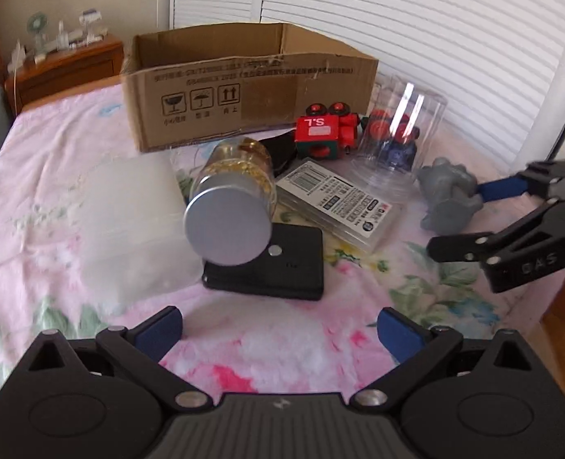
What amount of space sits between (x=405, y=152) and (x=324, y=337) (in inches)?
7.12

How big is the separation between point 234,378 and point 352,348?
0.062 metres

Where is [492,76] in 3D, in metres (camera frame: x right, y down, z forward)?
(0.355, -0.261, 0.377)

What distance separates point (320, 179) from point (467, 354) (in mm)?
170

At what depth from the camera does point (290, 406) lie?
0.057 m

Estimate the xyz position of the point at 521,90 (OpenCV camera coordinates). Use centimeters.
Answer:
(39.2, -23.2, 34.7)

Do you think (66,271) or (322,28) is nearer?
(66,271)

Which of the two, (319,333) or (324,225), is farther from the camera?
(324,225)

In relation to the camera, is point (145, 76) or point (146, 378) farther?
point (145, 76)

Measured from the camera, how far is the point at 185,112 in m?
0.237

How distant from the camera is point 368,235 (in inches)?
7.57

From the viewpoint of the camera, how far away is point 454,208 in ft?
0.630

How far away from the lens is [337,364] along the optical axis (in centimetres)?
14.1

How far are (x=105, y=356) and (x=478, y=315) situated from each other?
0.668ft

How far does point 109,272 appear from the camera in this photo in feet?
0.442

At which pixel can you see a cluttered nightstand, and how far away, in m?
[64, 64], 0.734 m

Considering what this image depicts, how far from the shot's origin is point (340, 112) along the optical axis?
0.246m

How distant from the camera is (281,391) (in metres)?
0.129
